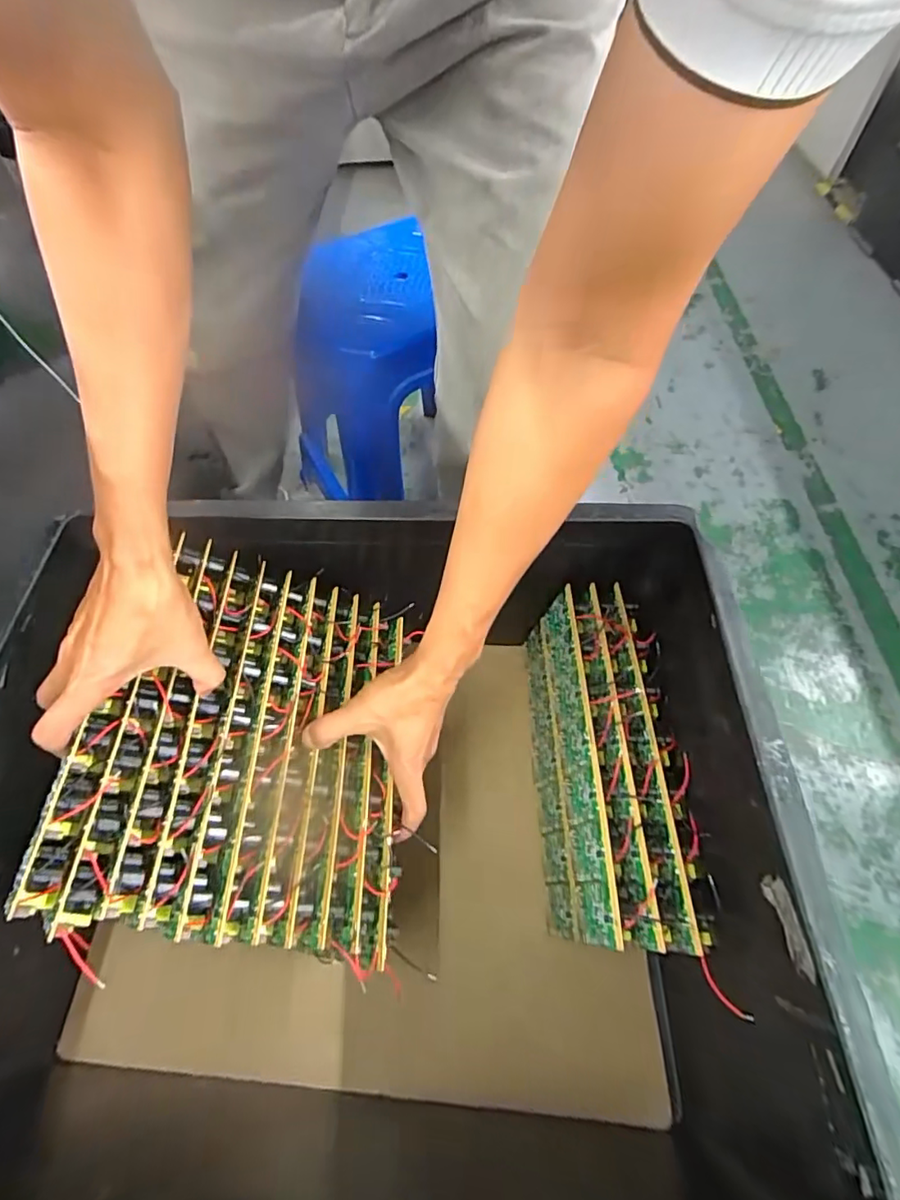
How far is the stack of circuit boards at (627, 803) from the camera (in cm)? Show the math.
Endpoints: (618, 585), (726, 1008)
True span ≈ 37.2 cm
Span in pixels = √((726 - 618)² + (1008 - 585)²) = 437 px
Focal length ≈ 530 px
Distance from the camera = focal length × true span / span in pixels = 530 × 37.2 / 437 = 45.1 cm
